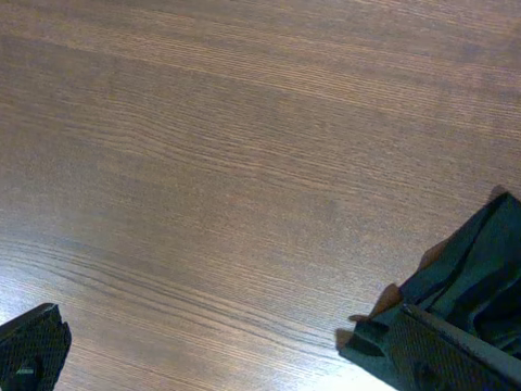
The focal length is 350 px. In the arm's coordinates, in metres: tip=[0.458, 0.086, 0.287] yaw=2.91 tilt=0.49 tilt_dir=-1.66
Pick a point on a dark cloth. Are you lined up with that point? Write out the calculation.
Dark cloth: at (496, 287)
Where the gripper would land: (248, 241)
Error right in the image: about 0.246 m
Error up in the image: about -0.041 m
Image right, in the arm's axes = (cos(yaw), sin(yaw)) = (cos(2.91), sin(2.91)) = (-0.973, 0.230)
Image up, in the arm's axes = (-sin(yaw), cos(yaw)) = (-0.230, -0.973)
Move = error right * image right + error up * image up = 0.246 * (-0.973, 0.230) + (-0.041) * (-0.230, -0.973) = (-0.230, 0.096) m
New position = tip + move = (0.458, 0.086) + (-0.230, 0.096) = (0.228, 0.182) m
Distance to move = sqrt((-0.230)^2 + 0.096^2) = 0.249 m
Lined up (within 0.02 m)? 0.249 >= 0.02, so no
